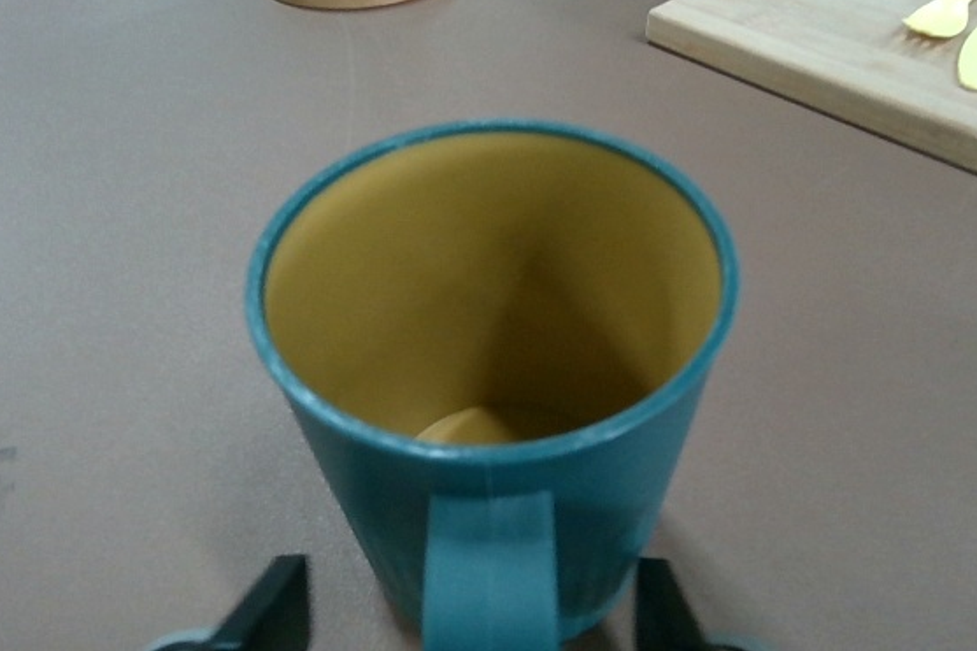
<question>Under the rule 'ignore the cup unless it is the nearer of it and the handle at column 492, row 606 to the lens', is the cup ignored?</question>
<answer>yes</answer>
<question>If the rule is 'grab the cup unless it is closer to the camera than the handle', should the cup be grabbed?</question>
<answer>yes</answer>
